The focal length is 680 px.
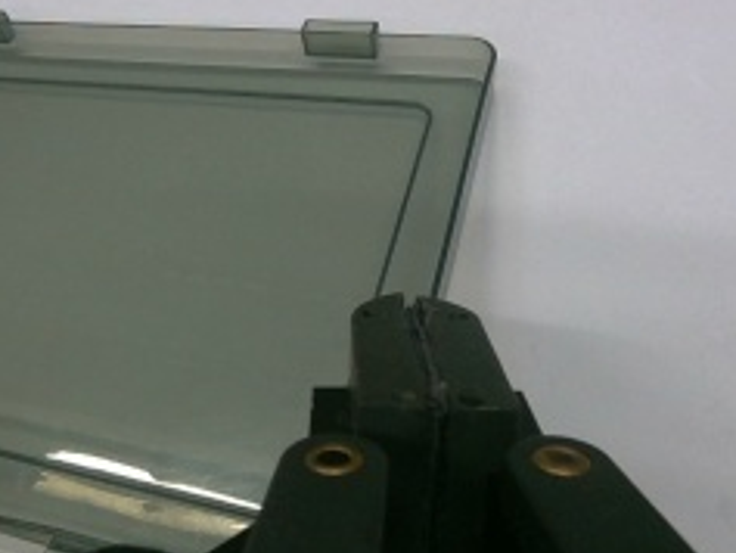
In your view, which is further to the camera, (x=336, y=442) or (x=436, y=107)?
(x=436, y=107)

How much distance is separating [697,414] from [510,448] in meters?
0.074

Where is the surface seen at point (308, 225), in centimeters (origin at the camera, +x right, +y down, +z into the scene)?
(-1.4, -1.2, 16.2)

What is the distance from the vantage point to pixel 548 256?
0.152 m

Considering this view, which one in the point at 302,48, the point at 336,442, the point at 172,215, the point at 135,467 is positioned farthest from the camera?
the point at 302,48

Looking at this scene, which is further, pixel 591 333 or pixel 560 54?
pixel 560 54

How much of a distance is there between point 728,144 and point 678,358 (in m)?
0.056

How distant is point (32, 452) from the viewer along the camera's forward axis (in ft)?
0.427

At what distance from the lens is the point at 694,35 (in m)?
0.175

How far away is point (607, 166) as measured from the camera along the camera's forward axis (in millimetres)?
160

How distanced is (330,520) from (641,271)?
0.108 meters

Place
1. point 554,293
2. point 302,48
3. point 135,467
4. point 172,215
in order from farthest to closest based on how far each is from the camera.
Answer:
point 302,48
point 172,215
point 554,293
point 135,467

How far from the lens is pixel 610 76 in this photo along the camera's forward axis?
173mm

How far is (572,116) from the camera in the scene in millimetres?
168

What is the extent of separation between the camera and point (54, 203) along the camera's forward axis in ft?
0.578

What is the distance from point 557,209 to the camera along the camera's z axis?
157 mm

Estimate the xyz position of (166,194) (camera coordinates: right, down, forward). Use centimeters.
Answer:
(-5.2, -2.1, 17.3)

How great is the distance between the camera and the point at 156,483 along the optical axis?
0.120m

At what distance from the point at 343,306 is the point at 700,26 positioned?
0.118 meters

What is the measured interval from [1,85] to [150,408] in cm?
12.7

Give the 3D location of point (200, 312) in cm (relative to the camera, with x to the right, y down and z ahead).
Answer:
(-3.9, 0.8, 15.4)

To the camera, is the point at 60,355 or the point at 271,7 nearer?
the point at 60,355

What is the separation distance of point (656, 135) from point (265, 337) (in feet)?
0.338
